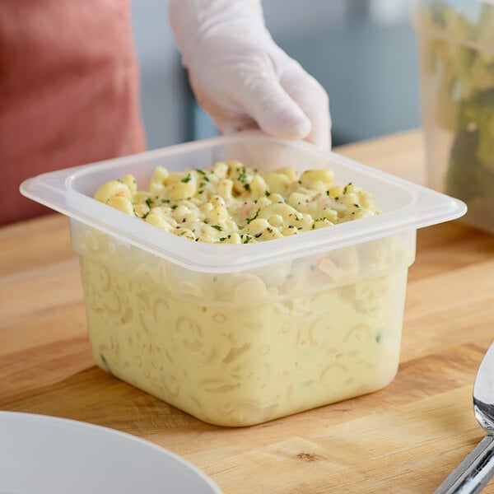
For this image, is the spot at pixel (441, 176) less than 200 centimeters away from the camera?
yes
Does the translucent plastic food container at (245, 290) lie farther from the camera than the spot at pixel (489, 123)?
no
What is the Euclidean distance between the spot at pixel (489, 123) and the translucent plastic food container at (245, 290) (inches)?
The distance is about 13.2 inches.
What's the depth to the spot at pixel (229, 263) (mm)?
709 millimeters.
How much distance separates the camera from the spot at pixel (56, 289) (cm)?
Approximately 93.2 centimeters.
